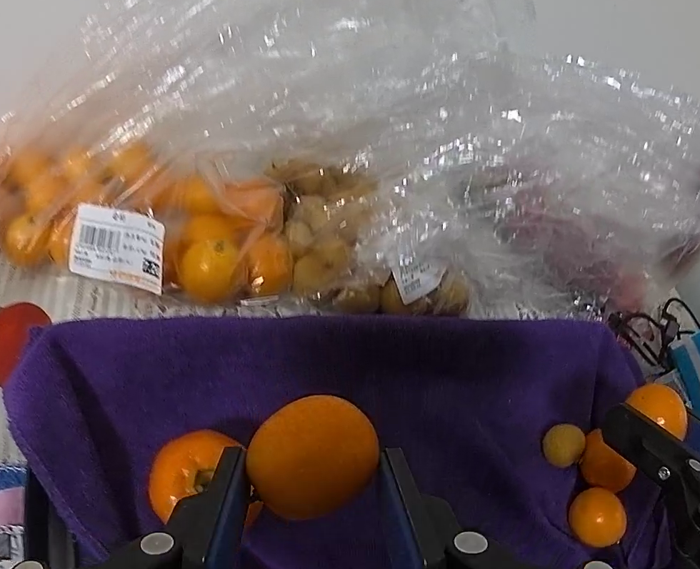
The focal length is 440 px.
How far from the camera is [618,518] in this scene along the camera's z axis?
18.0cm

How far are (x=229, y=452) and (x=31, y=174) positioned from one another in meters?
0.188

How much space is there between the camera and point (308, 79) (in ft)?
0.673

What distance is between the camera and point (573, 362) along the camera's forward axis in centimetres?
24.6

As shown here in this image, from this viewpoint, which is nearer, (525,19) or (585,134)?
(585,134)

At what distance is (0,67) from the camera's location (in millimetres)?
180

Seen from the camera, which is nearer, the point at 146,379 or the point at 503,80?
the point at 146,379

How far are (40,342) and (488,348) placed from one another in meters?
0.214

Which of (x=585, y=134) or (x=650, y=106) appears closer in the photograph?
(x=650, y=106)

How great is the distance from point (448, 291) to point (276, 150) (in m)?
0.123

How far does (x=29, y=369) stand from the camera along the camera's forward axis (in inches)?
5.25

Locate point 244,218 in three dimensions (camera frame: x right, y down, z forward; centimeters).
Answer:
(-5.2, -3.4, 21.6)

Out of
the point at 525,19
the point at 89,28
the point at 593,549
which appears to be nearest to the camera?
the point at 89,28

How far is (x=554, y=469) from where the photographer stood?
0.700 ft

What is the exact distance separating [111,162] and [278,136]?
0.280 feet

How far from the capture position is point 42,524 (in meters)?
0.108

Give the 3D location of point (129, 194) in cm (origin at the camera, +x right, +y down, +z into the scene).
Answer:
(-10.6, -4.8, 19.5)

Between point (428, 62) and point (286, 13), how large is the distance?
0.248 ft

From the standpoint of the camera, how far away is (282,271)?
0.742 ft

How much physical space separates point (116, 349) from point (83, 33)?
0.141 meters

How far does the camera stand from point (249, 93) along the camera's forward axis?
0.651 ft

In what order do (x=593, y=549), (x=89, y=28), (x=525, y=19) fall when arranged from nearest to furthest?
(x=89, y=28)
(x=593, y=549)
(x=525, y=19)

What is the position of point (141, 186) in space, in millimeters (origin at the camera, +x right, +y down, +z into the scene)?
(-101, -52, 197)
